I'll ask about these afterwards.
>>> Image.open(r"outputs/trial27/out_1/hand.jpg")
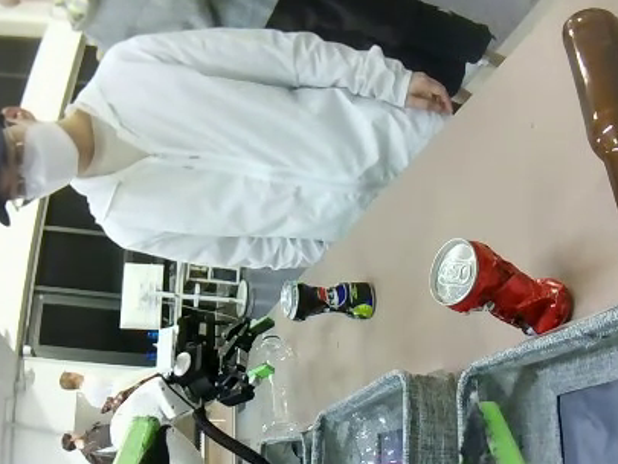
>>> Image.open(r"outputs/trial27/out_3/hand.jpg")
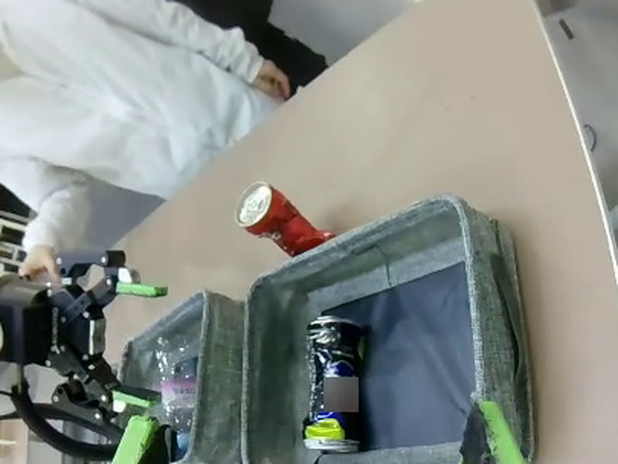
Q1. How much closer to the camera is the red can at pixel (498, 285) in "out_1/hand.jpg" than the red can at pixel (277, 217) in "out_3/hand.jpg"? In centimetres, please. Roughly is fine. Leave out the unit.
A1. 17

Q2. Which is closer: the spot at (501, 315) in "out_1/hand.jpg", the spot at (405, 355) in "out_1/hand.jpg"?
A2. spot at (501, 315) in "out_1/hand.jpg"

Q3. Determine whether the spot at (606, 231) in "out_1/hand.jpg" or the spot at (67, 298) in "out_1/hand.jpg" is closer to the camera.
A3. spot at (606, 231) in "out_1/hand.jpg"

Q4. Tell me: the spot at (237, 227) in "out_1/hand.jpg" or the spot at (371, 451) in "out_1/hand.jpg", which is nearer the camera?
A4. spot at (371, 451) in "out_1/hand.jpg"

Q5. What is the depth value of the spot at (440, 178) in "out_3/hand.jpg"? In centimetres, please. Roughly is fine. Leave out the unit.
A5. 55

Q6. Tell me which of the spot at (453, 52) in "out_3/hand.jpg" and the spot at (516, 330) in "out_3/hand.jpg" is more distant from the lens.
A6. spot at (453, 52) in "out_3/hand.jpg"

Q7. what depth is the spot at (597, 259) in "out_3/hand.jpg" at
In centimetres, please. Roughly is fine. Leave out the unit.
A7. 40

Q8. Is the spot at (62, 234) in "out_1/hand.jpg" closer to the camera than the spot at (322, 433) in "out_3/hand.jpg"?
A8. no

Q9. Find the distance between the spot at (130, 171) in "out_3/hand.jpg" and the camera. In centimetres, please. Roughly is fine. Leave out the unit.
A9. 110

